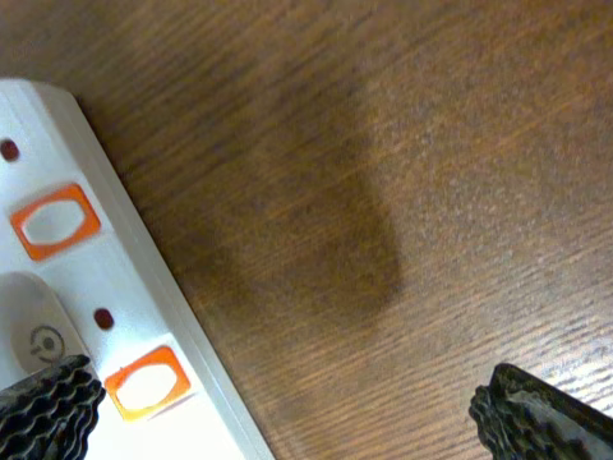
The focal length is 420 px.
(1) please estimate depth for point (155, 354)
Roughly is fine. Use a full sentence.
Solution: The range from the camera to point (155, 354) is 12 cm.
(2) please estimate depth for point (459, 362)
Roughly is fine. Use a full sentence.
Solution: The range from the camera to point (459, 362) is 13 cm.
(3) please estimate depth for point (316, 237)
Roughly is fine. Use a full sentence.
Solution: The range from the camera to point (316, 237) is 13 cm.
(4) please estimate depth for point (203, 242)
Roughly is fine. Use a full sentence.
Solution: The range from the camera to point (203, 242) is 14 cm.
